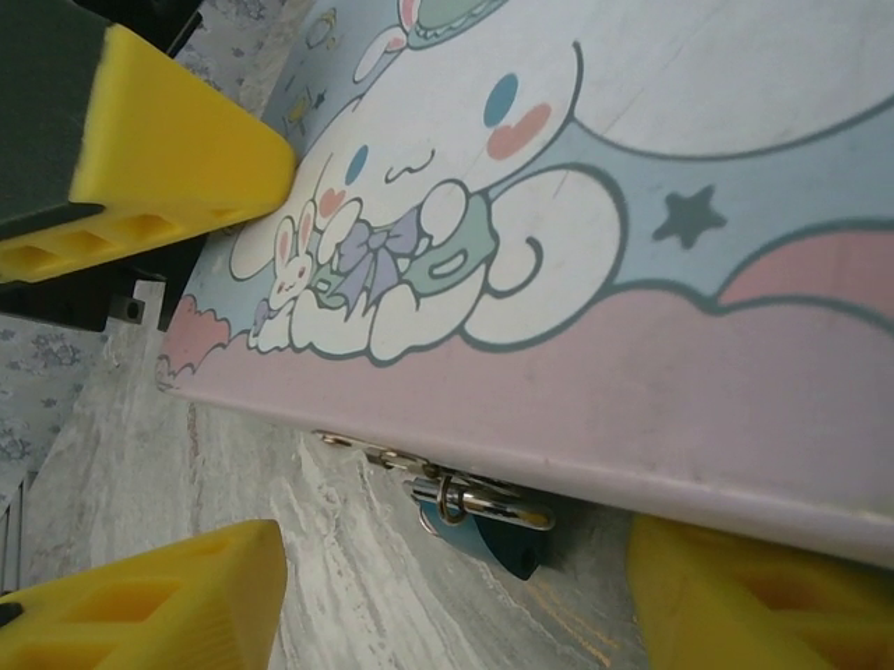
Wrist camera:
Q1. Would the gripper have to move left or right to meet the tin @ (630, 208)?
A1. Right.

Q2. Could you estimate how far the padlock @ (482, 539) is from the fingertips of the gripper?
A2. Approx. 2 cm.

